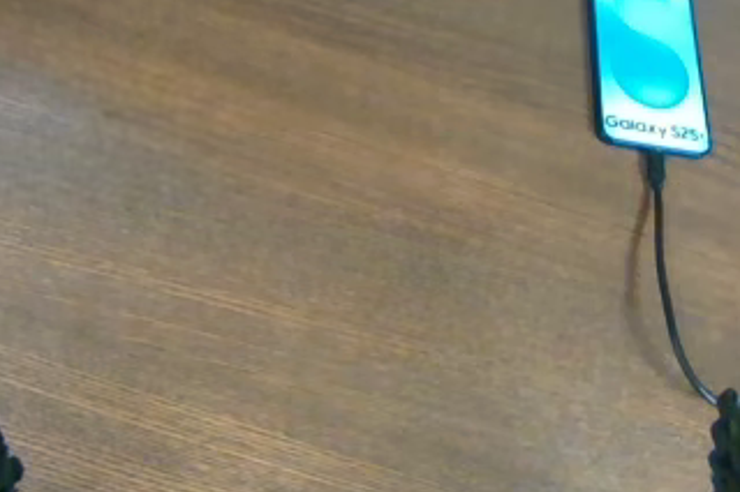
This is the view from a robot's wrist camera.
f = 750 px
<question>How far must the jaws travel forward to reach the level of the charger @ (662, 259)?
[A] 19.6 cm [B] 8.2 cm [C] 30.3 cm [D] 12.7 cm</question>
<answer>[C] 30.3 cm</answer>
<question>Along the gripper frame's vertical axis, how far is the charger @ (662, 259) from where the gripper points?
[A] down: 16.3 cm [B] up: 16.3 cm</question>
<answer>[A] down: 16.3 cm</answer>
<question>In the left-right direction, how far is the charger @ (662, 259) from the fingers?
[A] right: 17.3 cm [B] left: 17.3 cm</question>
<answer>[A] right: 17.3 cm</answer>
